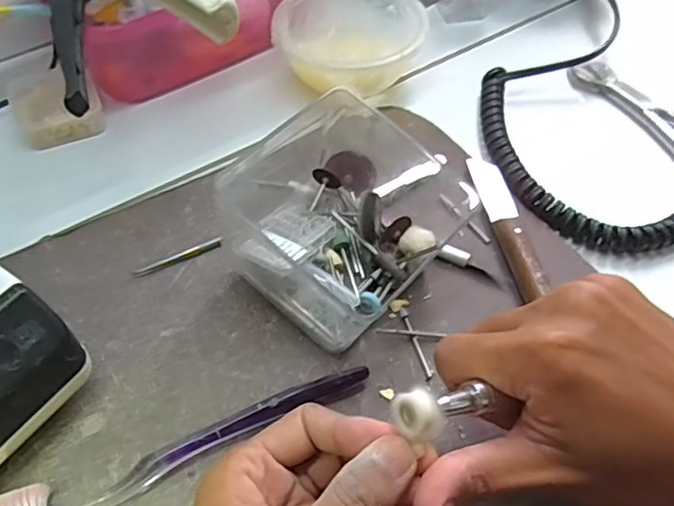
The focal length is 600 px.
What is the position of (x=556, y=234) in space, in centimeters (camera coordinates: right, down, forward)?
(12.7, -0.9, 36.2)

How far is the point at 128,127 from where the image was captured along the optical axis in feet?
1.355

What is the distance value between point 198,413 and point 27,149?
22.2cm

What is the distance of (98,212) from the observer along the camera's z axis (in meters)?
0.365

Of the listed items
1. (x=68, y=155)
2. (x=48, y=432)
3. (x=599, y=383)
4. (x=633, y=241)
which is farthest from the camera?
(x=68, y=155)

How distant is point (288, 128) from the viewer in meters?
0.300

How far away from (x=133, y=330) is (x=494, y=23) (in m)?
0.367

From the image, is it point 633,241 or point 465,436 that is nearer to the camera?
point 465,436

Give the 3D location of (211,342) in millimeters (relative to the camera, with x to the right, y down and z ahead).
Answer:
(-65, 47, 305)

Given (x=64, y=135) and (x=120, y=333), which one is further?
(x=64, y=135)

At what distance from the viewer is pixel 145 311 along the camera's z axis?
317 millimetres

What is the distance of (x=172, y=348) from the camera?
0.989 ft

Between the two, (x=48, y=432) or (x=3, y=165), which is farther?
(x=3, y=165)

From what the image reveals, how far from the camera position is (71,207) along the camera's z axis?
368 mm

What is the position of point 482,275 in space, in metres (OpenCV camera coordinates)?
(0.080, 0.013, 0.341)

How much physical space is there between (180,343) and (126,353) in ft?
0.092

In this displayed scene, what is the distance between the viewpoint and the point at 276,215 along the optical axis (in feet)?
1.061

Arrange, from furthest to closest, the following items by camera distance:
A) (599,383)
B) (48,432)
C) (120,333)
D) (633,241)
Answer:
(633,241)
(120,333)
(48,432)
(599,383)

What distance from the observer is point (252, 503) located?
0.670 feet

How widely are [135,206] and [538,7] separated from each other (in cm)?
35.6

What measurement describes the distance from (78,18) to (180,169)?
10.3 centimetres

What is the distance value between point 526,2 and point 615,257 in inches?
10.01

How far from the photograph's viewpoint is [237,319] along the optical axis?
1.033ft
